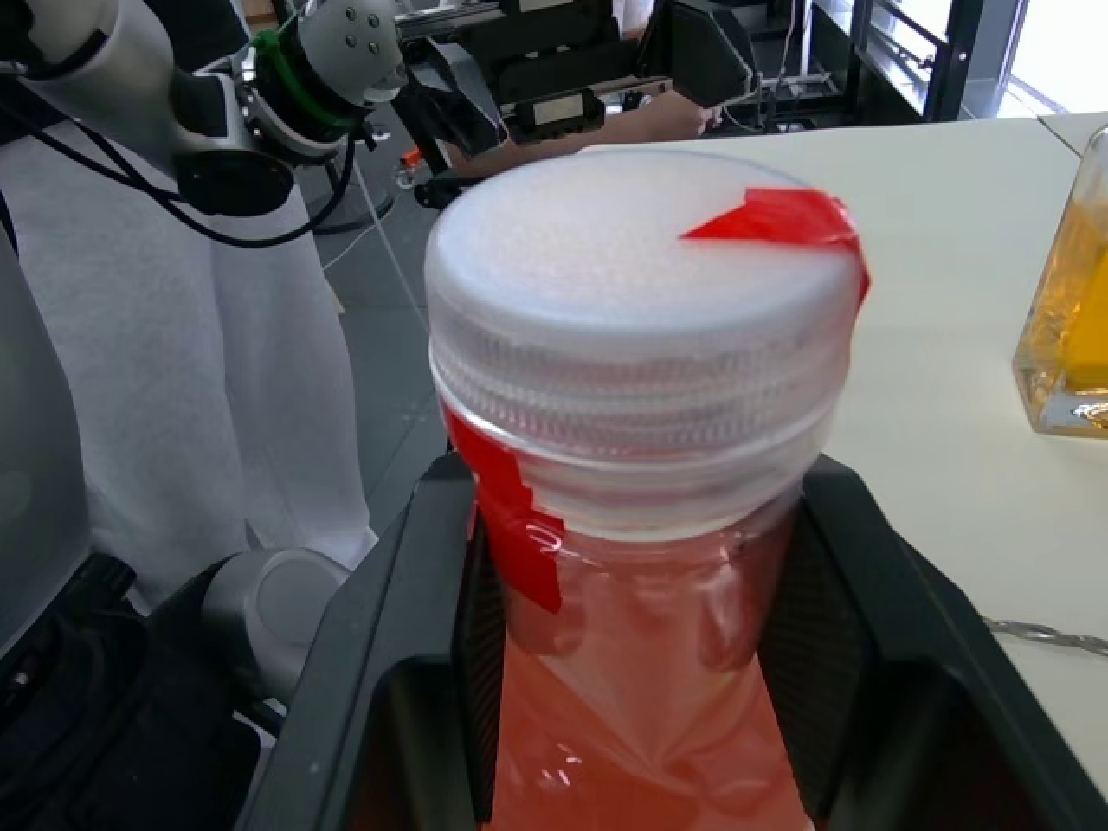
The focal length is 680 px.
With the gripper fingers opening to 67 millimetres, is the white cap at (560, 367) too wide to fit between them? Answer in JSON.

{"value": false}

How do I get the juice bottle at (676, 471) to the location of the white cap at (560, 367)? Answer in camera directions: left/right, up/down, forward/back. In millimeters, please. Use signs: + is right and up and forward. Answer in JSON.

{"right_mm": -10, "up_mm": 8, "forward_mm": -3}

